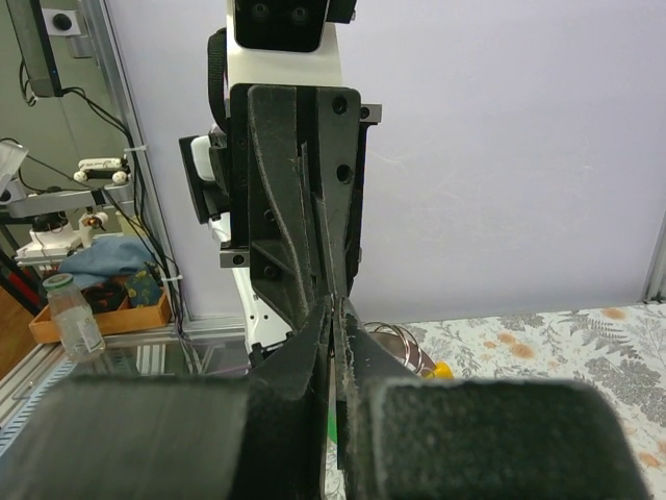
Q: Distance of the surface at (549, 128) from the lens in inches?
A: 28.9 in
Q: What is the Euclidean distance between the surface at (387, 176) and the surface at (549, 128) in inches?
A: 12.0 in
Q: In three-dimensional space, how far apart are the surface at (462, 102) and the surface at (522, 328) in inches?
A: 17.1 in
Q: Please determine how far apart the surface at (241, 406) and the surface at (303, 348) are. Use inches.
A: 2.5 in
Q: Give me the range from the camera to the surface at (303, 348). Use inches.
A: 3.8 in
